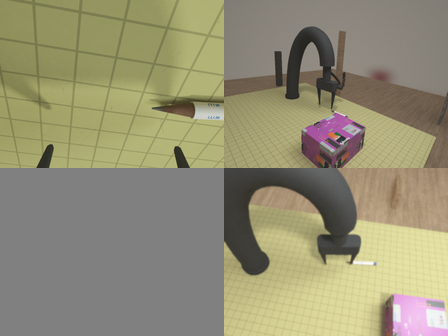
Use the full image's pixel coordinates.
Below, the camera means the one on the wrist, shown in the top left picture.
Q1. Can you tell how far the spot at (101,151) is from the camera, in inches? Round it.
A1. 7in.

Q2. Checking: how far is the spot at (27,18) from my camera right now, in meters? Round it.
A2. 0.11m.

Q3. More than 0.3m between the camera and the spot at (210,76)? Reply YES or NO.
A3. NO.

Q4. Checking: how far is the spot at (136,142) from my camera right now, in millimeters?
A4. 173mm.

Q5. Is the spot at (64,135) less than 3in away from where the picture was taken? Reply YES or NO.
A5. NO.

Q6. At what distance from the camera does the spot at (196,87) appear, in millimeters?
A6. 133mm.

